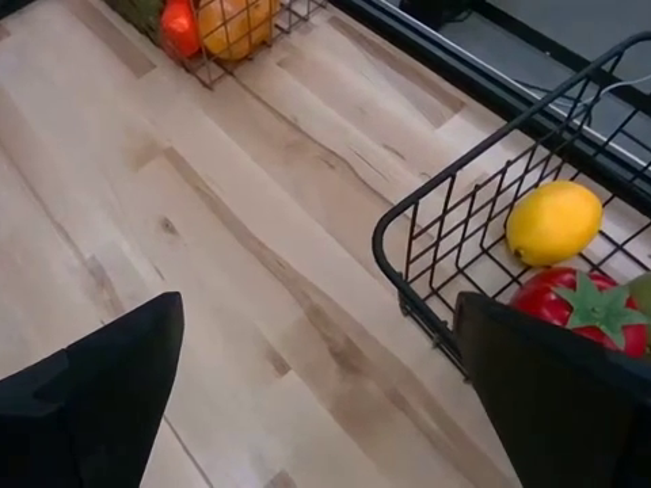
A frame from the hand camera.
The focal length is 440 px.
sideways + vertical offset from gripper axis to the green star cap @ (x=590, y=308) To center the green star cap @ (x=590, y=308) on the tool axis, the gripper moves 6.1 in to the right and 2.4 in down.
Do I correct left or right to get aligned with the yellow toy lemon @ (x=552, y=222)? From what I can see, right.
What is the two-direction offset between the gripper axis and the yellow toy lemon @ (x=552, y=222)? It's 6.3 in to the right and 1.3 in down in the gripper's frame.
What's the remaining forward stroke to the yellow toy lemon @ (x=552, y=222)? Roughly 6.8 in.
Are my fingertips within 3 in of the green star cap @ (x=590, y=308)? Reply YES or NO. NO
